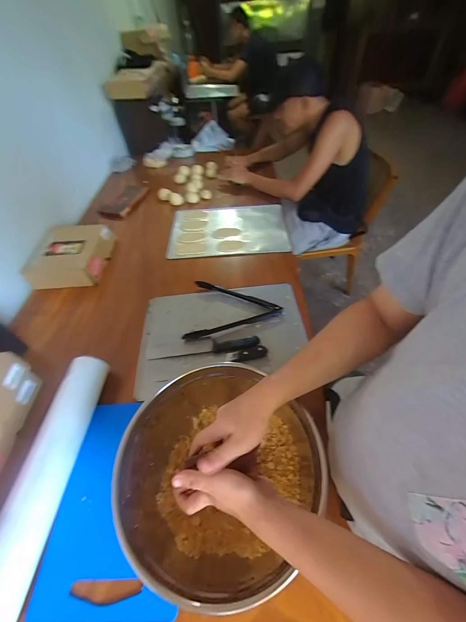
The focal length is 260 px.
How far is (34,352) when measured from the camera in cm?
77.6

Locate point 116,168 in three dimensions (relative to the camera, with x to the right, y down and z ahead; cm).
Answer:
(-68.9, -84.1, 152.9)

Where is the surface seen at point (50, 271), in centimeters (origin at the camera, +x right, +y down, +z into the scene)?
(-61.6, -13.1, 87.4)

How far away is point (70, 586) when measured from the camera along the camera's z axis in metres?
0.429

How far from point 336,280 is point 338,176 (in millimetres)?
833

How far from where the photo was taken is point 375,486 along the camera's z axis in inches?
11.81

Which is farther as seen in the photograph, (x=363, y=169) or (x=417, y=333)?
(x=363, y=169)

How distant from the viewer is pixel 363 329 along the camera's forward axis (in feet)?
1.236

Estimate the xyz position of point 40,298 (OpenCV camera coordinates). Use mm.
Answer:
(-641, -41, 863)

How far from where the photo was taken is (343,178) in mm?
1248

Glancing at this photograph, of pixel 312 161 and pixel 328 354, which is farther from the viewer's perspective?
pixel 312 161

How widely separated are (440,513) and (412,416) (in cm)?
7.5

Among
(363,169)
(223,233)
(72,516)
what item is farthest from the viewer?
(363,169)

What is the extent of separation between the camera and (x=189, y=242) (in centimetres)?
103.7

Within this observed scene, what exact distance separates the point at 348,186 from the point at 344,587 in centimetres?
144.0

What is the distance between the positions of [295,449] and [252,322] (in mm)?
348

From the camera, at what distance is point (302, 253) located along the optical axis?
1433 mm

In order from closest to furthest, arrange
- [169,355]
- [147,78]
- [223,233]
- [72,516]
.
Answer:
[72,516], [169,355], [223,233], [147,78]

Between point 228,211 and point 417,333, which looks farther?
point 228,211

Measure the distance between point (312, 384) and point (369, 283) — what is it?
1.790 m

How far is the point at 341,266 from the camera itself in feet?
6.375

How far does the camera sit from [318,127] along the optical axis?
48.65 inches

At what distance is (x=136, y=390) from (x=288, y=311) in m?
0.463
